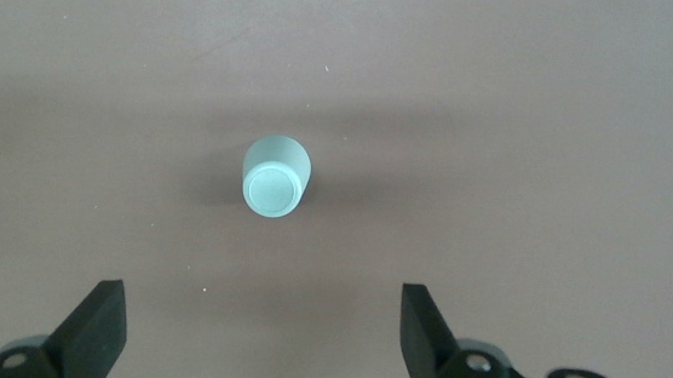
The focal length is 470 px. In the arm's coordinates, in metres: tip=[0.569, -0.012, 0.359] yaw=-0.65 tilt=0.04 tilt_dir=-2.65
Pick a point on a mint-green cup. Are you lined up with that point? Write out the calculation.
Mint-green cup: at (276, 164)
Going straight down, the gripper lands at: (291, 128)
Offset right in the picture ≈ -0.013 m
Offset up in the picture ≈ -0.021 m
Picture right, in the arm's axes = (cos(yaw), sin(yaw)) = (cos(-0.65), sin(-0.65)) = (0.796, -0.605)
Picture up, in the arm's axes = (-sin(yaw), cos(yaw)) = (0.605, 0.796)
Move = offset right × picture right + offset up × picture up = -0.013 × (0.796, -0.605) + (-0.021) × (0.605, 0.796) = (-0.023, -0.009) m
Goal = tip + move = (0.569, -0.012) + (-0.023, -0.009) = (0.546, -0.021) m
Length of the move = √((-0.023)² + (-0.009)²) = 0.025 m
Lined up (within 0.02 m)? 0.025 ≥ 0.02, so no
